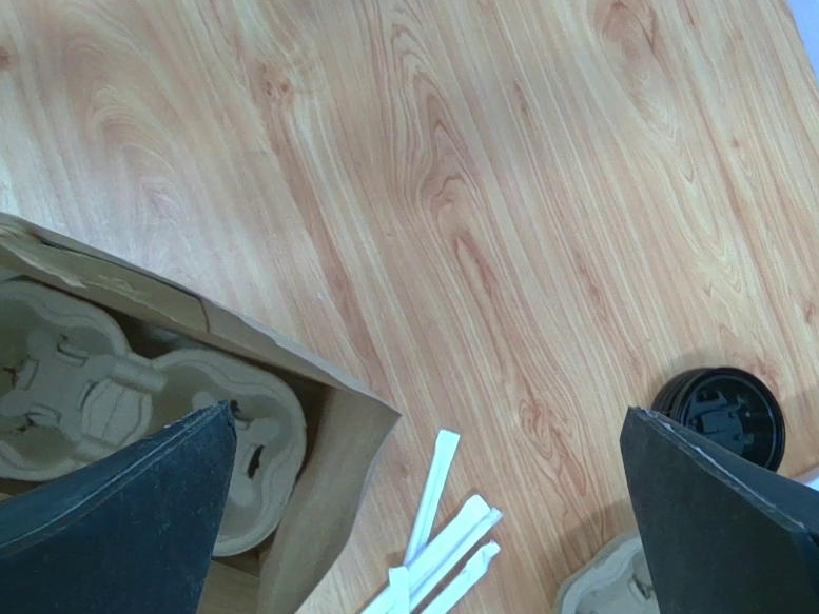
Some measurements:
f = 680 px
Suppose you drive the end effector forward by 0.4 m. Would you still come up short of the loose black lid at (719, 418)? nope
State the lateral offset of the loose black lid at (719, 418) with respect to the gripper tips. right by 0.209 m
